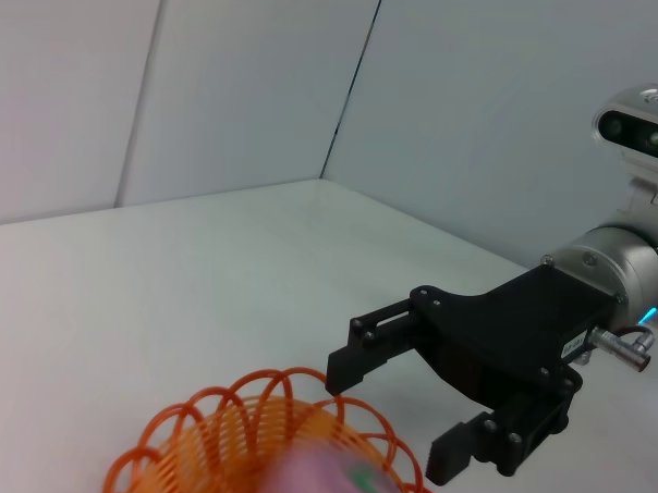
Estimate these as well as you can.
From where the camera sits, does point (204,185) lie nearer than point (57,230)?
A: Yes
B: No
B
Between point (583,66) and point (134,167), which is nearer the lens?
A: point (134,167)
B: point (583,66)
A
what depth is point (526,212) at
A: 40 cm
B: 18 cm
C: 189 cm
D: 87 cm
D
